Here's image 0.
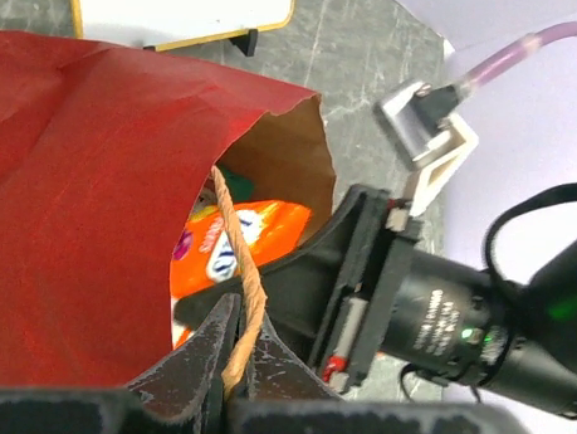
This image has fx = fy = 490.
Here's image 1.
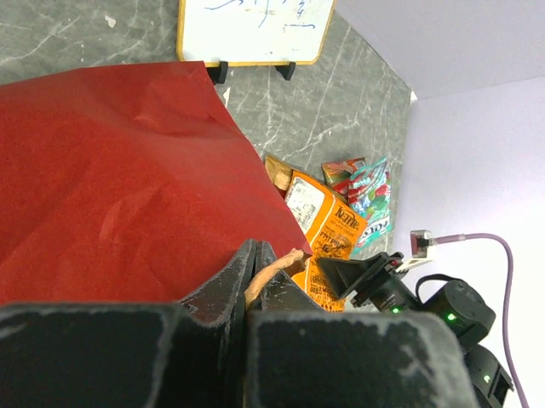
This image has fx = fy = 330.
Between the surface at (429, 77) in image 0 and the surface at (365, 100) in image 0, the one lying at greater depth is the surface at (429, 77) in image 0.
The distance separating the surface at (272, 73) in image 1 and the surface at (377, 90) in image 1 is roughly 361mm.
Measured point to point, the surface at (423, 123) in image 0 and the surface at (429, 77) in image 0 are 745mm apart.
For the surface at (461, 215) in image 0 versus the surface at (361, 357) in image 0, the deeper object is the surface at (461, 215) in image 0.
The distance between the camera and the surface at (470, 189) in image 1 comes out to 837mm.
